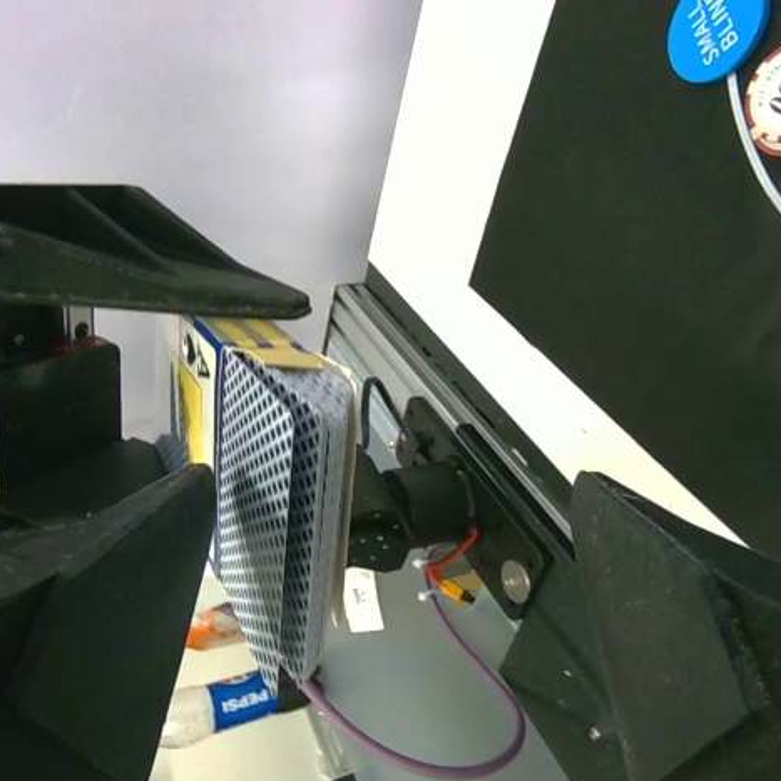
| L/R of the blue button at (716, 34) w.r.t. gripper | right |
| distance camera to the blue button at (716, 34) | 30.4 centimeters |
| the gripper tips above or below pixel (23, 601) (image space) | above |
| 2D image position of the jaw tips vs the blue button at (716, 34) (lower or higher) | lower |
